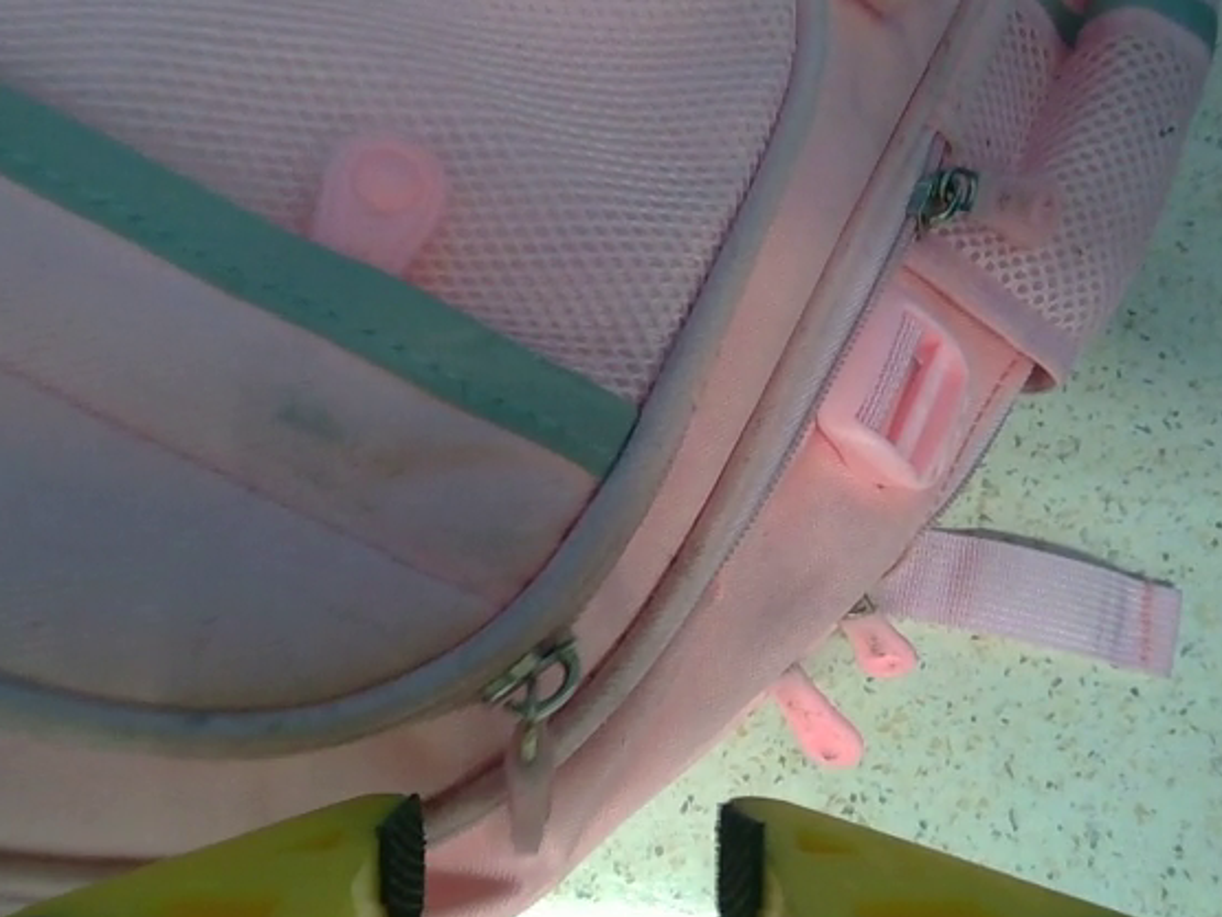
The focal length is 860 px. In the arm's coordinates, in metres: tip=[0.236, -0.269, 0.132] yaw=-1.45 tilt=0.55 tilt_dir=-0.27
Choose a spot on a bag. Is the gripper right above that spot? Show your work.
Bag: pixel (383, 396)
Going straight down, the gripper lands at: (520, 772)
Gap right in the image ~ -0.020 m
Gap up in the image ~ 0.049 m
Image right, in the arm's axes = (cos(yaw), sin(yaw)) = (cos(-1.45), sin(-1.45)) = (0.121, -0.993)
Image up, in the arm's axes = (-sin(yaw), cos(yaw)) = (0.993, 0.121)
Move = gap right * image right + gap up * image up = -0.020 * (0.121, -0.993) + 0.049 * (0.993, 0.121) = (0.046, 0.026) m
New position = tip + move = (0.236, -0.269) + (0.046, 0.026) = (0.282, -0.243) m
Length of the move = sqrt(0.046**2 + 0.026**2) = 0.053 m
Lined up (within 0.02 m)? 0.053 >= 0.02, so no
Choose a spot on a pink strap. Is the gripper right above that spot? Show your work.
Pink strap: pixel (959, 581)
Going straight down, the gripper lands at: (520, 772)
Gap right in the image ~ 0.137 m
Gap up in the image ~ 0.025 m
Image right, in the arm's axes = (cos(yaw), sin(yaw)) = (cos(-1.45), sin(-1.45)) = (0.121, -0.993)
Image up, in the arm's axes = (-sin(yaw), cos(yaw)) = (0.993, 0.121)
Move = gap right * image right + gap up * image up = 0.137 * (0.121, -0.993) + 0.025 * (0.993, 0.121) = (0.041, -0.133) m
New position = tip + move = (0.236, -0.269) + (0.041, -0.133) = (0.277, -0.402) m
Length of the move = sqrt(0.041**2 + (-0.133)**2) = 0.139 m
Lined up (within 0.02 m)? 0.139 >= 0.02, so no
